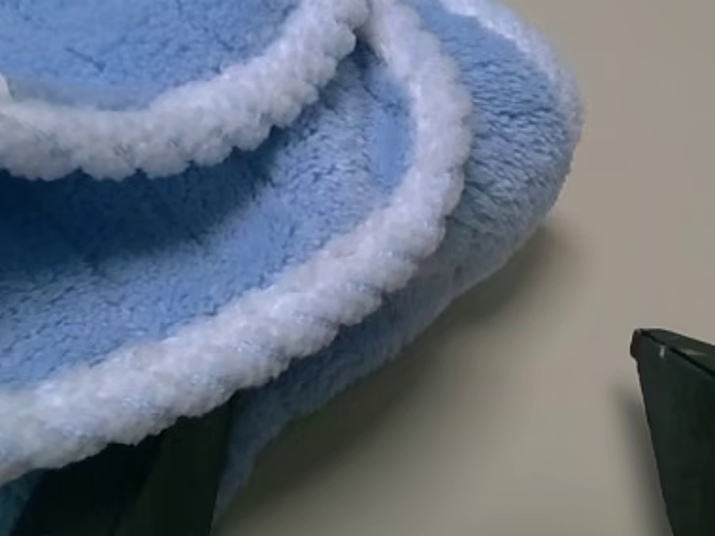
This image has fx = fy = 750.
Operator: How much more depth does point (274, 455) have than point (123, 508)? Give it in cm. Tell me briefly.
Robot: Point (274, 455) is 4.7 centimetres farther back.
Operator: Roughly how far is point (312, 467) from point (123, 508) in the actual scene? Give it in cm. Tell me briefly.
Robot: Roughly 5.0 centimetres in a straight line.
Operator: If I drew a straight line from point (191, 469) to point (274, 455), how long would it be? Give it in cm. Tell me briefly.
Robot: ~3.3 centimetres
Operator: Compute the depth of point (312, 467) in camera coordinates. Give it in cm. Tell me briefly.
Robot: I'd say 12.3 centimetres.
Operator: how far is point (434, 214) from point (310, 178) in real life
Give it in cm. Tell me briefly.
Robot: Straight line: 1.6 centimetres.
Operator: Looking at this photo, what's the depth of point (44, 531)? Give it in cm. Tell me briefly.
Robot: I'd say 7.4 centimetres.
